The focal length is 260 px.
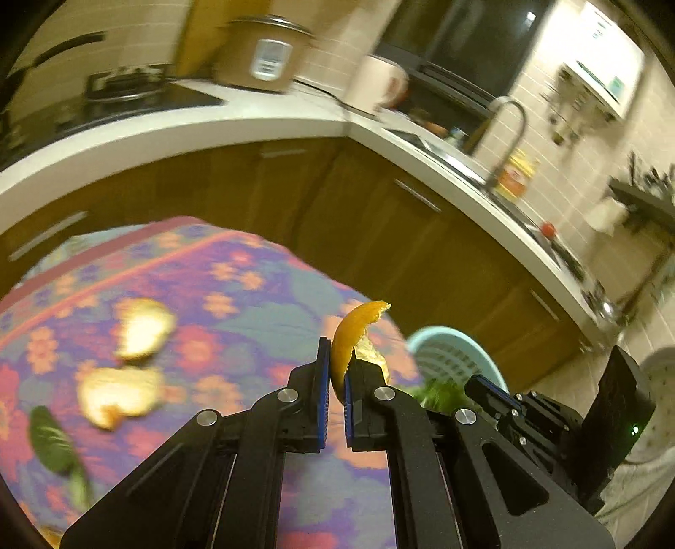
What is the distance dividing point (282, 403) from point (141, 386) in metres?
0.168

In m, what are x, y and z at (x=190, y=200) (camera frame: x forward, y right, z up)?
(0.408, -0.271, 0.146)

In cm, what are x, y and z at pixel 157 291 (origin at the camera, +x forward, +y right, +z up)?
(22.5, -18.9, -1.2)

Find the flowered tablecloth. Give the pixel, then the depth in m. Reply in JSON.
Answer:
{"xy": [236, 291], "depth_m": 0.265}

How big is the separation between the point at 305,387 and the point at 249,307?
19.3cm

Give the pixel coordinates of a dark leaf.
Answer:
[51, 444]

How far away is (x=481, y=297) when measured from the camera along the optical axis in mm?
686

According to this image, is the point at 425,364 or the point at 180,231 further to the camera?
the point at 425,364

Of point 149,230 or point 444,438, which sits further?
point 149,230

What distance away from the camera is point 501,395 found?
0.161 meters

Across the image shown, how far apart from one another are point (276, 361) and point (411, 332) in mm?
742

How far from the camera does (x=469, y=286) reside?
0.696m

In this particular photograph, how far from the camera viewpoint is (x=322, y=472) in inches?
6.99

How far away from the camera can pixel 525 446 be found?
111 mm

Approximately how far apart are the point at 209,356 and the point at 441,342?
1.296 feet

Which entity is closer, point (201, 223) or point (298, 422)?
point (298, 422)

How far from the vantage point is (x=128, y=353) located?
0.164m

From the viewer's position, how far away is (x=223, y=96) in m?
0.434

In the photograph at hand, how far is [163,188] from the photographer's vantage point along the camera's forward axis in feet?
1.104
